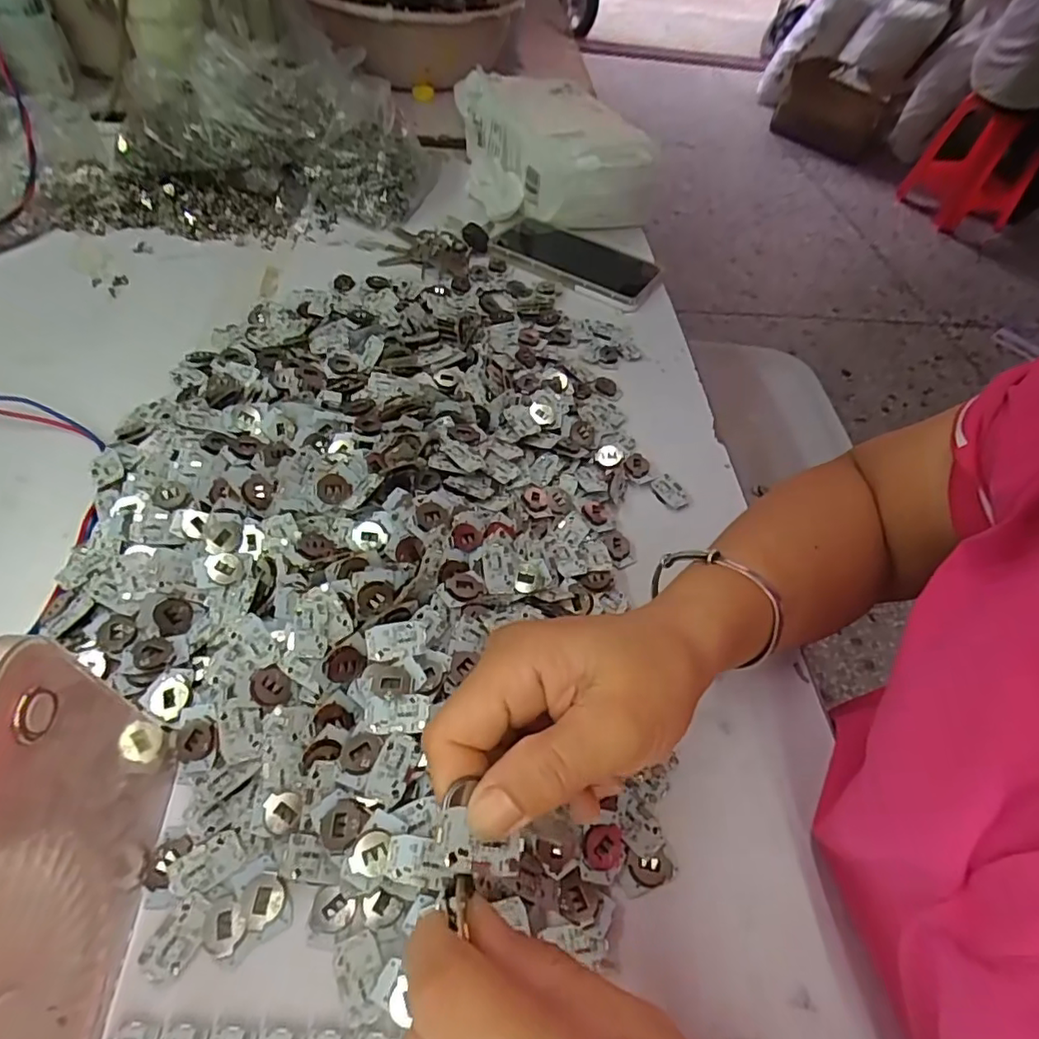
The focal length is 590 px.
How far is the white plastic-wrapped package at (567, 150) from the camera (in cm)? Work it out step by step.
Edge pixels: (465, 150), (654, 150)
Actual size ≈ 21.1 cm
Size in the image = 654 - 465 = 189 px
Distance = focal length · actual size / size in the image = 590 · 21.1 / 189 = 65.9 cm
